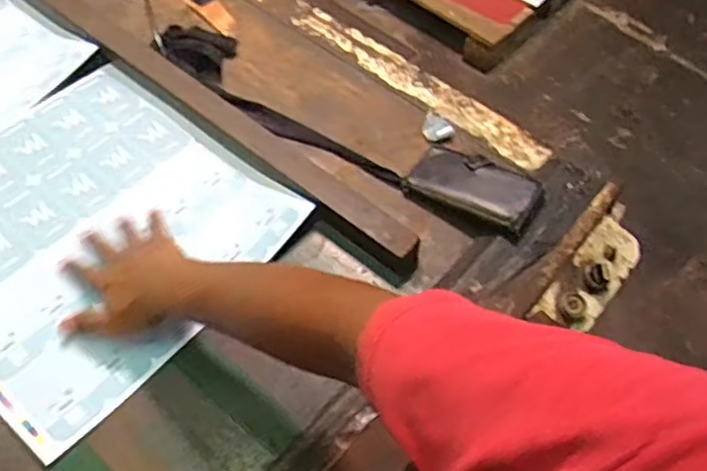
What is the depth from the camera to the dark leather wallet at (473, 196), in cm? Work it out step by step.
Opposite edges: (418, 161), (535, 211)
Physical span parallel to the image plane ~ 15.4 cm
Span in the image = sqrt((535 - 418)**2 + (211 - 161)**2) = 127 px
Focal length ~ 640 px
Depth = focal length * physical span / span in the image = 640 * 15.4 / 127 = 77.6 cm
